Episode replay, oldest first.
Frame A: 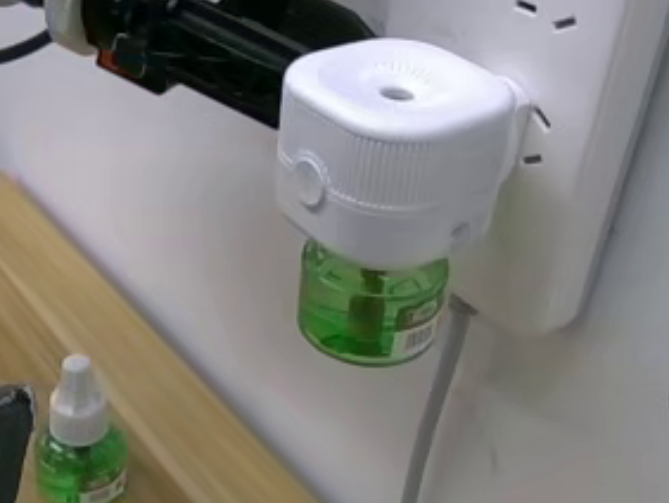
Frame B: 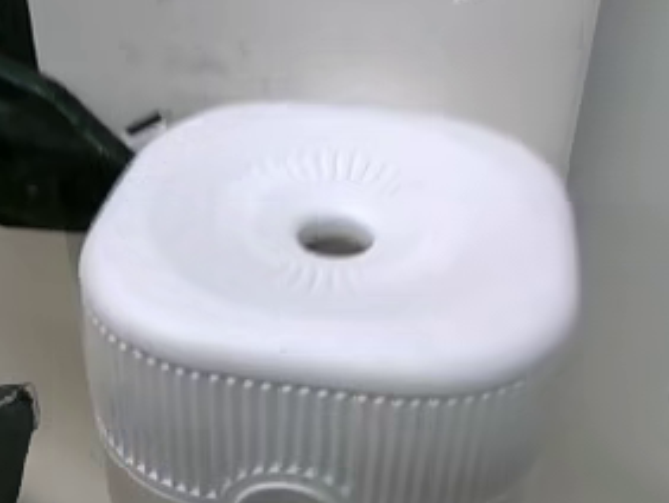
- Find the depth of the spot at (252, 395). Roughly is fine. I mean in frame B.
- 9 cm
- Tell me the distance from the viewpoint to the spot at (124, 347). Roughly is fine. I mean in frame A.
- 59 cm
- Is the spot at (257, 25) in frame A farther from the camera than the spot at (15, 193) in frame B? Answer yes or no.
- yes
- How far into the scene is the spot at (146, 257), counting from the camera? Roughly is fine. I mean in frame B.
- 10 cm
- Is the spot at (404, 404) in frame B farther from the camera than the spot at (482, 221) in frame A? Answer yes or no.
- no
